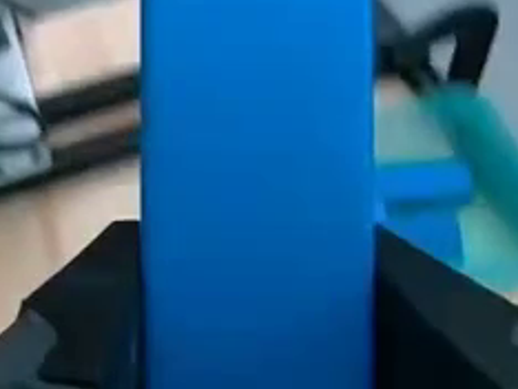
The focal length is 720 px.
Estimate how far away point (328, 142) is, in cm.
9.0
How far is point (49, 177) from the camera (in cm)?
52.1
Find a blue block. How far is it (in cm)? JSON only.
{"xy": [257, 34], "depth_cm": 9.1}
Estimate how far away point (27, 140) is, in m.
0.523
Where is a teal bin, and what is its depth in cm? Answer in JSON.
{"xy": [443, 124], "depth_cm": 50.5}
